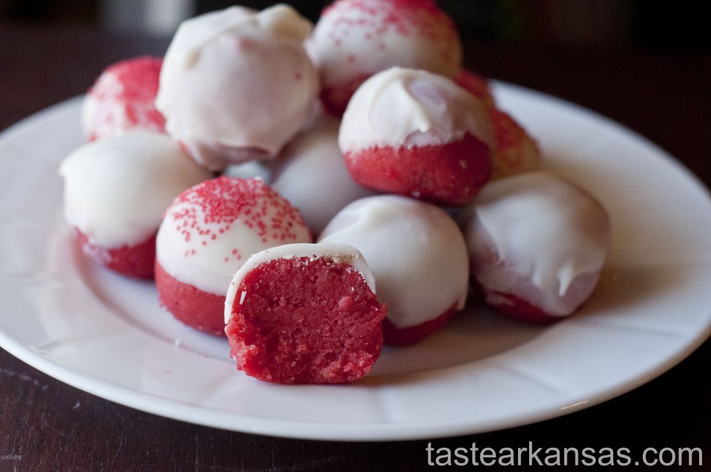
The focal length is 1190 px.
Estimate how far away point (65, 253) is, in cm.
31.7
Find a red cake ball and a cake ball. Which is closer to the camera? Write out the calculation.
Red cake ball: pixel (304, 315), depth ≈ 26.4 cm
Cake ball: pixel (238, 84), depth ≈ 29.8 cm
Comparison: 26.4 < 29.8
Answer: red cake ball
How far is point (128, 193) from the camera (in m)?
0.300
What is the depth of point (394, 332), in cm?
28.1
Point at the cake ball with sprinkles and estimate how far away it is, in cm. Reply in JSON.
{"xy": [217, 244], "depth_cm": 27.9}
